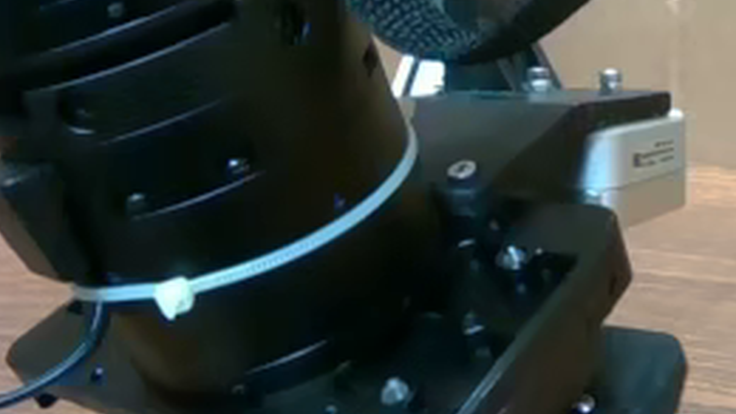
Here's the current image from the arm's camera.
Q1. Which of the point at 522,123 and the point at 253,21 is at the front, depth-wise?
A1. The point at 253,21

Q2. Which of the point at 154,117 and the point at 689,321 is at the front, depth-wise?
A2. The point at 154,117

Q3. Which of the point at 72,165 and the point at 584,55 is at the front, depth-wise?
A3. The point at 72,165

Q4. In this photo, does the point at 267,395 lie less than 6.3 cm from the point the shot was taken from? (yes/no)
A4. No

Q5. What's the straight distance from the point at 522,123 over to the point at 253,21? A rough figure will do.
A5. 7 cm

